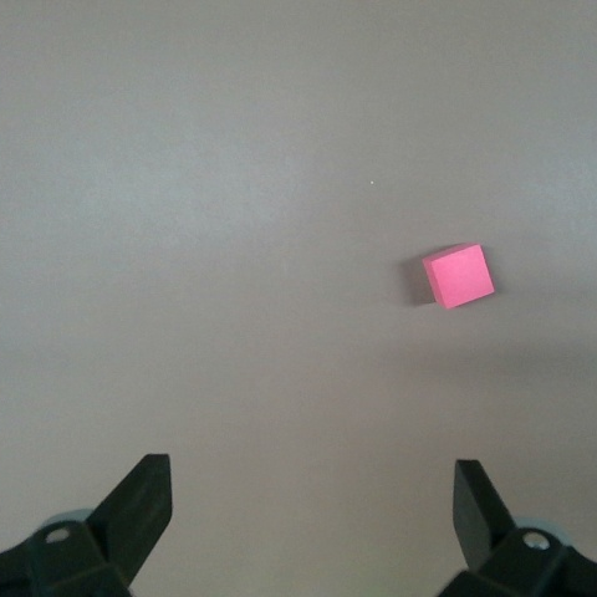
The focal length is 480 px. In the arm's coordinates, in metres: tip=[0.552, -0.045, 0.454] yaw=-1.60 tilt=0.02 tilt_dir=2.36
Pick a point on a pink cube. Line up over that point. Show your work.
Pink cube: pixel (458, 274)
Where the gripper would land: (341, 315)
Error right in the picture ≈ 0.137 m
Error up in the picture ≈ 0.052 m
Picture right, in the arm's axes = (cos(yaw), sin(yaw)) = (cos(-1.60), sin(-1.60)) = (-0.029, -1.000)
Picture up, in the arm's axes = (-sin(yaw), cos(yaw)) = (1.000, -0.029)
Move = error right × picture right + error up × picture up = 0.137 × (-0.029, -1.000) + 0.052 × (1.000, -0.029) = (0.048, -0.139) m
Goal = tip + move = (0.552, -0.045) + (0.048, -0.139) = (0.600, -0.184) m
Distance to move = √(0.048² + (-0.139)²) = 0.147 m
Lined up before moving (within 0.02 m)? 0.147 ≥ 0.02, so no
